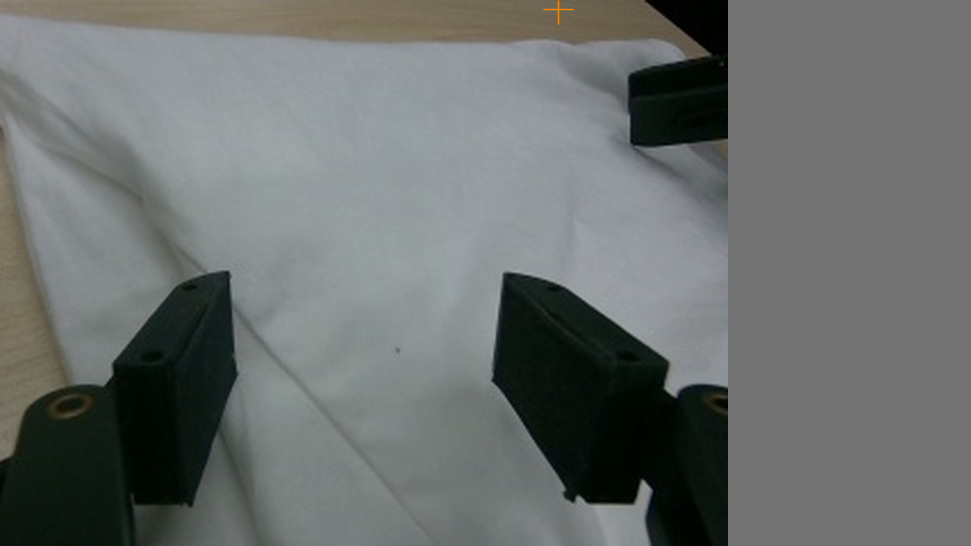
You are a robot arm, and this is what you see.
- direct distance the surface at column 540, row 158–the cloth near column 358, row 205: 0.101 m
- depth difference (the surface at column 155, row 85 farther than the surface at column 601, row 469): 0.078 m
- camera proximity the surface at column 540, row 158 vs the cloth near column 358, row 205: the cloth near column 358, row 205
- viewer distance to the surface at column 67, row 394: 0.062 m
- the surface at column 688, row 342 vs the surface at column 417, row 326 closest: the surface at column 417, row 326
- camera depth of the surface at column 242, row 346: 0.108 m
